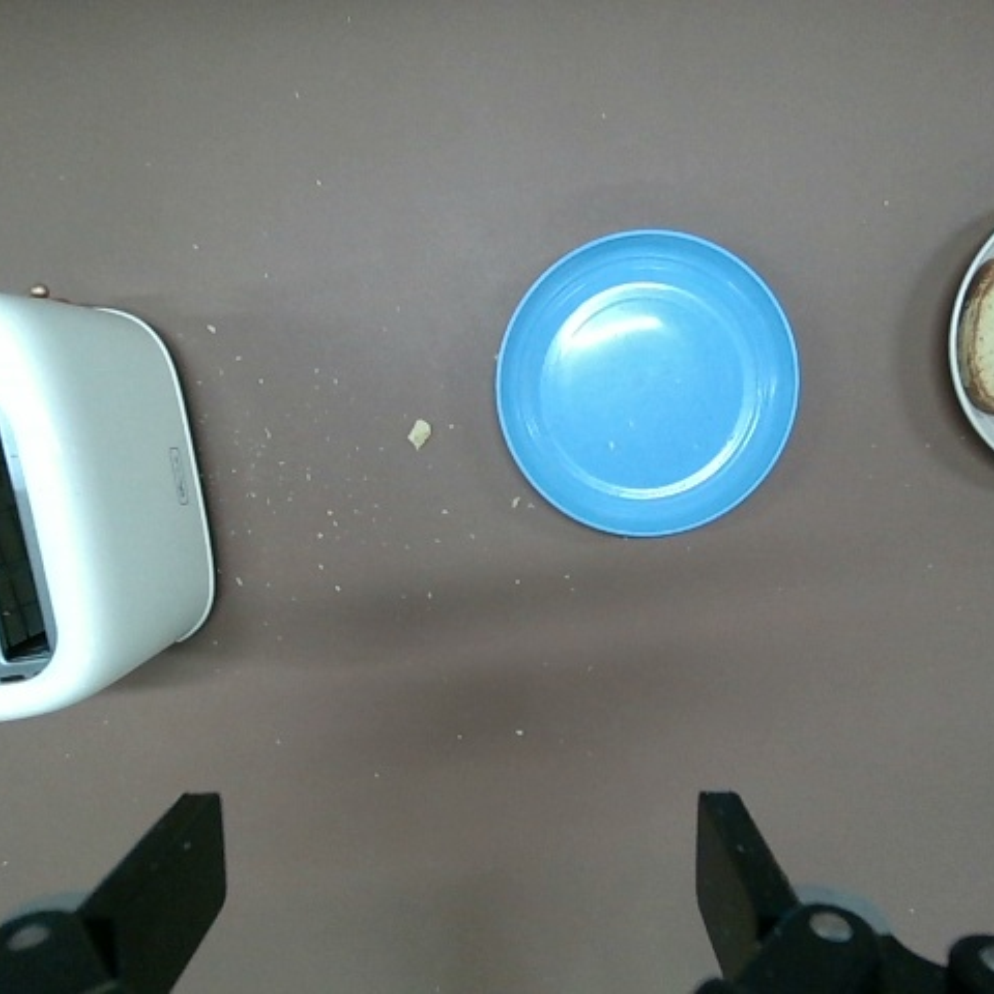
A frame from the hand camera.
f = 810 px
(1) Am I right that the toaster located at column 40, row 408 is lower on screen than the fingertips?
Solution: No.
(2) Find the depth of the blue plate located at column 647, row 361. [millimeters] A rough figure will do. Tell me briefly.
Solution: About 539 millimetres from the camera.
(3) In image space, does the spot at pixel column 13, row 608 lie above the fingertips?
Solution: Yes.
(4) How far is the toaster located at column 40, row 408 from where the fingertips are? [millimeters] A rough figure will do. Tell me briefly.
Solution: About 340 millimetres straight-line.
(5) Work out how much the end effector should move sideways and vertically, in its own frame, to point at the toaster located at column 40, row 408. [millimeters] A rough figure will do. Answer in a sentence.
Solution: Shift 225 millimetres left and 90 millimetres up.
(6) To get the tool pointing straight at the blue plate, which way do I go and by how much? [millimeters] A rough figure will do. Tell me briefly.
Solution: Just 99 millimetres right and 126 millimetres up.
